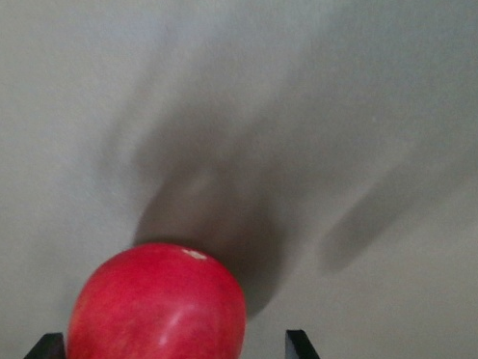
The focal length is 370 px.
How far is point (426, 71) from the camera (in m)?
0.138
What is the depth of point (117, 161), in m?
0.168
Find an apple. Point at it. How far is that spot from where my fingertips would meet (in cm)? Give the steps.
Where the fingertips would meet: pixel (176, 338), depth ≈ 16.4 cm
Apple: pixel (156, 328), depth ≈ 12.7 cm
Ahead = object depth - fingertip depth = 12.7 - 16.4 = -3.7 cm
Right of the fingertips ≈ -0.4 cm
Down from the fingertips ≈ -1.7 cm
Total distance = sqrt(ahead^2 + right^2 + down^2) = sqrt((-3.7)^2 + (-0.4)^2 + (-1.7)^2) = 4.1 cm
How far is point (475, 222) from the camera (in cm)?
15.7
